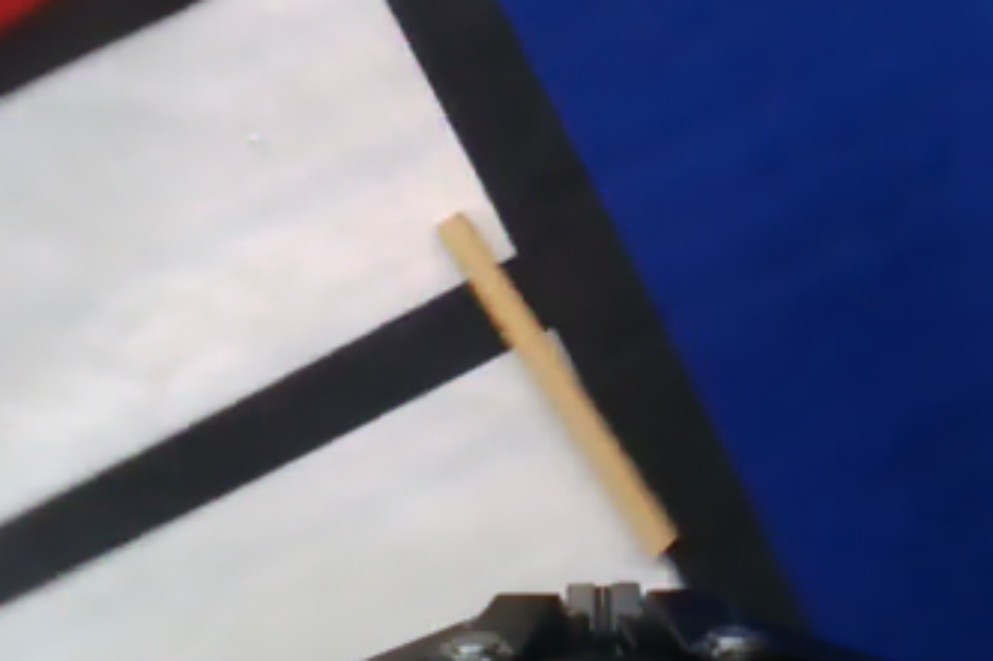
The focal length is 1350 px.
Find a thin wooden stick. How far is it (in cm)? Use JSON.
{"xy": [503, 303], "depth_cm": 34.8}
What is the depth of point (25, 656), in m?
0.351
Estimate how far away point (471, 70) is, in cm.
35.3
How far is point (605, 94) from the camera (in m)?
0.352
